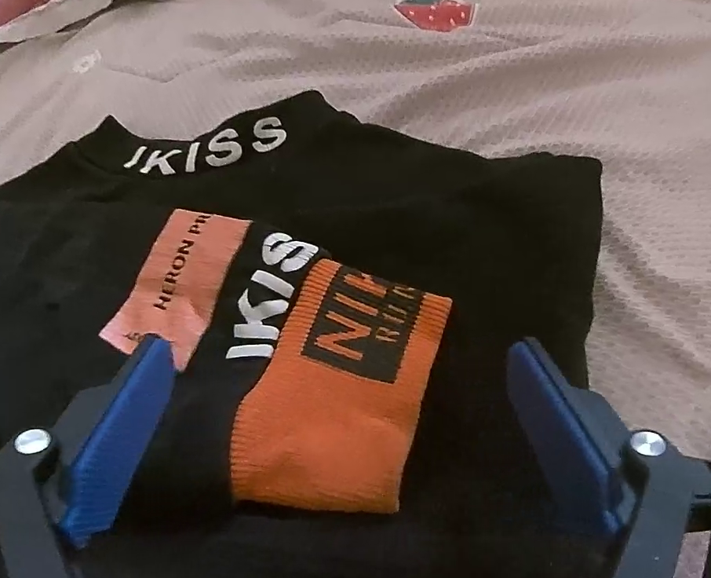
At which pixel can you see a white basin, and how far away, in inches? can't see any white basin
Estimate the true distance between point (581, 303) and point (523, 364). 2.6 inches
